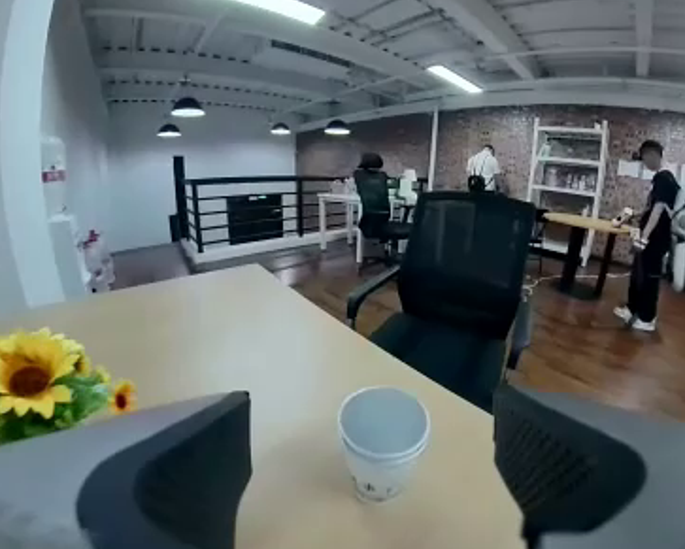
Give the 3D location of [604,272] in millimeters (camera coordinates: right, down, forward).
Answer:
(2635, 36, 2227)

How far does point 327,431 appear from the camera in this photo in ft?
1.043

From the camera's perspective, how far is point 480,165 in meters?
3.895

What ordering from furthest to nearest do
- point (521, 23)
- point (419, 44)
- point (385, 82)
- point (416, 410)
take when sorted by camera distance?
point (385, 82) → point (419, 44) → point (521, 23) → point (416, 410)

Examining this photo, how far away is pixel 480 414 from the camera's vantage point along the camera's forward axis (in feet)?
1.073

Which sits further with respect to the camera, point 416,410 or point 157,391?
point 157,391

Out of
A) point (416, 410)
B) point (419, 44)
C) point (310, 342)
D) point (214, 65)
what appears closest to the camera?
point (416, 410)

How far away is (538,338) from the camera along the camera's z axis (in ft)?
5.750

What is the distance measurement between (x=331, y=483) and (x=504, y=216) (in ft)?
3.336

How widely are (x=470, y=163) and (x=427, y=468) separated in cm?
462.1

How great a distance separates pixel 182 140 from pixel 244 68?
2.019 metres

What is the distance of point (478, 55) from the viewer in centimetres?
289.2

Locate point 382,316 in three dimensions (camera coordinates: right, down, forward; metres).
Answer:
(0.299, 0.319, 2.147)

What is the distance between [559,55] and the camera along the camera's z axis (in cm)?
248.9

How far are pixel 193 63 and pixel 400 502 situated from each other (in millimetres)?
5231

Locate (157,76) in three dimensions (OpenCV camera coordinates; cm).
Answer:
(-331.2, -337.0, 385.7)

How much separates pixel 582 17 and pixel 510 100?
5.915 feet

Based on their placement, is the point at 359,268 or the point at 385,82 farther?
the point at 385,82

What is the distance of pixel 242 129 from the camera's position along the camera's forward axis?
18.119 ft

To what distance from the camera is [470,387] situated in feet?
2.523

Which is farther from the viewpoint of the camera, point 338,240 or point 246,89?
point 246,89

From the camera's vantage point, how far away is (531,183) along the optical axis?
11.319ft

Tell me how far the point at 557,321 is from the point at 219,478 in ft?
8.489
